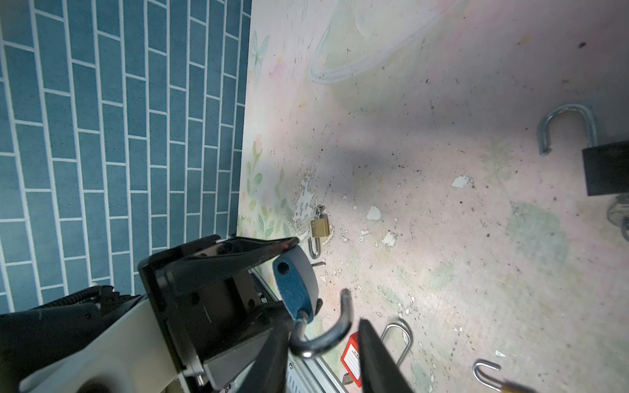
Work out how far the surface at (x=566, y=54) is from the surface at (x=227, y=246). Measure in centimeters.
Somewhere around 27.0 centimeters.

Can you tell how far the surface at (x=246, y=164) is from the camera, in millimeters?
The depth is 608 millimeters.

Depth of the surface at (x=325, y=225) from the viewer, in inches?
Estimated at 13.5 inches.

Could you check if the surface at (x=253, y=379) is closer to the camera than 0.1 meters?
yes

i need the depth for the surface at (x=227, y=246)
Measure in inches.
I'd estimate 6.7 inches.

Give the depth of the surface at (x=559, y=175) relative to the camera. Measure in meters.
Approximately 0.154 meters.

